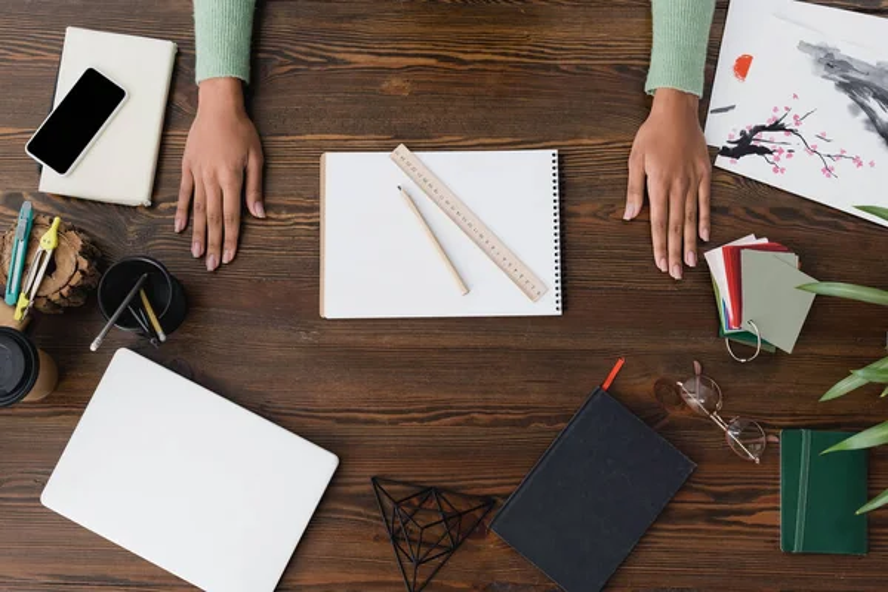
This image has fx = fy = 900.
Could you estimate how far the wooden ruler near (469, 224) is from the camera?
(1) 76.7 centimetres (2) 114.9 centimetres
2
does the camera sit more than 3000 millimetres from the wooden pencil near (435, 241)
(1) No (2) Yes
1
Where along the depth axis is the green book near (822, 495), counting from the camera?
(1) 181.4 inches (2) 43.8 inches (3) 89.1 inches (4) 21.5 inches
2
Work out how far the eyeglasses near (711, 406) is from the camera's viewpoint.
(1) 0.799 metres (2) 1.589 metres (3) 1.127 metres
3
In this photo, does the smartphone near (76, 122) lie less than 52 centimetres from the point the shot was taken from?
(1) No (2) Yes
1
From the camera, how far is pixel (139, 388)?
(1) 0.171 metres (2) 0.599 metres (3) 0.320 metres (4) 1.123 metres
4
